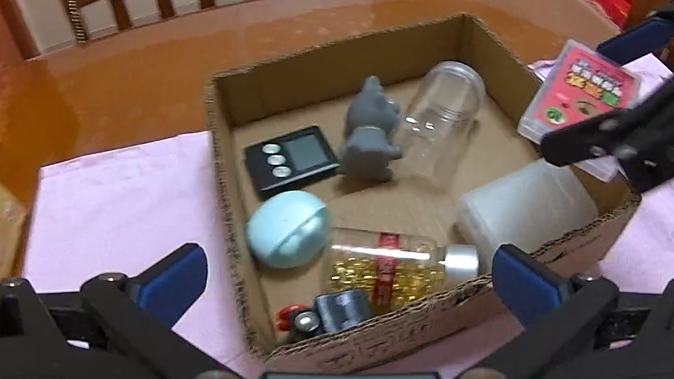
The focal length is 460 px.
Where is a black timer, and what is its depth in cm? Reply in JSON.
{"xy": [299, 158], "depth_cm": 36.5}
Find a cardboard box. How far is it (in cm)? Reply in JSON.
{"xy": [255, 104], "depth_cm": 40.2}
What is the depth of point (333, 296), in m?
0.241
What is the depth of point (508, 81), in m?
0.380
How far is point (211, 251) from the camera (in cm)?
33.2
